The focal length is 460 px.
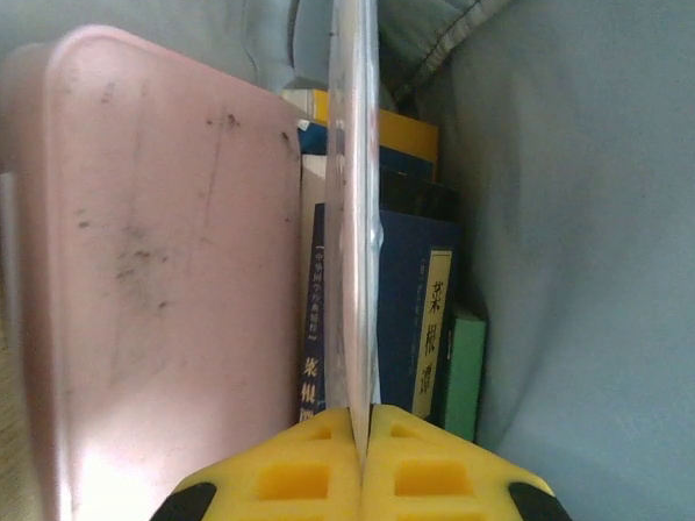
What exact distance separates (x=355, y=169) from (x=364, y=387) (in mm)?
40

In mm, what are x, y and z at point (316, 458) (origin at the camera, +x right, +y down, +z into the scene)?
(-5, 31, 71)

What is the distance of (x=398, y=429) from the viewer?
81 millimetres

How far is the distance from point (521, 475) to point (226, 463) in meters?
0.043

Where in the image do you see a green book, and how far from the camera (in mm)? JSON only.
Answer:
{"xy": [463, 373], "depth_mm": 232}

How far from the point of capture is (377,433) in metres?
0.079

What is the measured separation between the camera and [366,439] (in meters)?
0.075

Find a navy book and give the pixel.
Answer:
(428, 321)

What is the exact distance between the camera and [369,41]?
0.090 meters

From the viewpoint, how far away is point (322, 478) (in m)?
0.070

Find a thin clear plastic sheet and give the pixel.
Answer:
[355, 216]

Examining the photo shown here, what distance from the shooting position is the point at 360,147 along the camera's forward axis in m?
0.088

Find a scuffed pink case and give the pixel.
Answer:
(155,275)

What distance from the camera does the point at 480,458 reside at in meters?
0.070

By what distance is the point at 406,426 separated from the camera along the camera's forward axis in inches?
3.18

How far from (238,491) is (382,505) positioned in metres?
0.020

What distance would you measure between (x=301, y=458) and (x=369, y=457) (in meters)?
0.010

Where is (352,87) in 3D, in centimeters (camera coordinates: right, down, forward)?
(0.1, -3.3, 8.9)
